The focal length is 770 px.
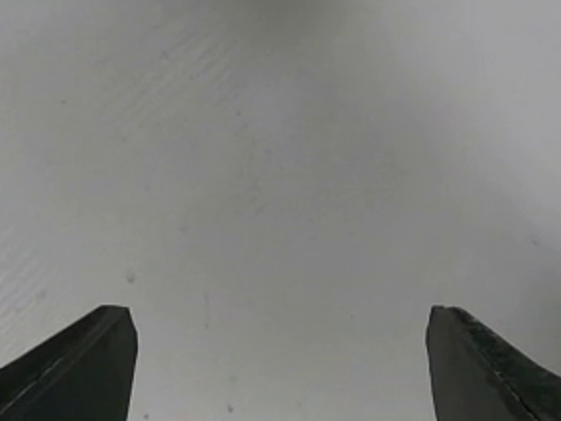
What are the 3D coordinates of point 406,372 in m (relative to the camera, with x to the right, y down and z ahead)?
(0.059, 0.076, 0.357)

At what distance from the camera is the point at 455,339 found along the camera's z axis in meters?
0.120

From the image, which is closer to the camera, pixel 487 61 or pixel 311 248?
pixel 311 248

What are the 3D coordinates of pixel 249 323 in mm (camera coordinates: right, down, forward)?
(-13, 46, 314)

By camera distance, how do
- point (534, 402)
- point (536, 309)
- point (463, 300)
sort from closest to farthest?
1. point (534, 402)
2. point (463, 300)
3. point (536, 309)

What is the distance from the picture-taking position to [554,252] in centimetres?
46.2

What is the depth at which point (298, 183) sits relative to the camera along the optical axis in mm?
354

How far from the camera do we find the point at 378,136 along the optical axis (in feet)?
1.305

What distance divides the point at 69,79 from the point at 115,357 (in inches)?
7.44

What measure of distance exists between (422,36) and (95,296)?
26.2cm

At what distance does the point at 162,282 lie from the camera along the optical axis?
0.297m

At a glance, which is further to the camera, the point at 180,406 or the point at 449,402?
the point at 180,406

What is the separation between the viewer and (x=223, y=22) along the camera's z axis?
1.172 ft

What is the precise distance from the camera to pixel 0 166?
27.3 cm

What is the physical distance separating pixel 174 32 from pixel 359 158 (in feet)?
0.358

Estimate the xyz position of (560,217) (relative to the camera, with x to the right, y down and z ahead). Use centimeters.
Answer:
(17.6, 0.4, 47.7)

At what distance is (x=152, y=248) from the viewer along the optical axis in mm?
298

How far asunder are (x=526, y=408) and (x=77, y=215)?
22.1cm

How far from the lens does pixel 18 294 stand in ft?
0.862

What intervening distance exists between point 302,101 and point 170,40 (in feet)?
0.235

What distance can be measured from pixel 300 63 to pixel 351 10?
58 mm

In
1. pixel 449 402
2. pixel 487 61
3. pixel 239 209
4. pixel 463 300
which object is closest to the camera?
pixel 449 402

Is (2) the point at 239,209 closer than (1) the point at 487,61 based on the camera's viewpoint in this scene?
Yes
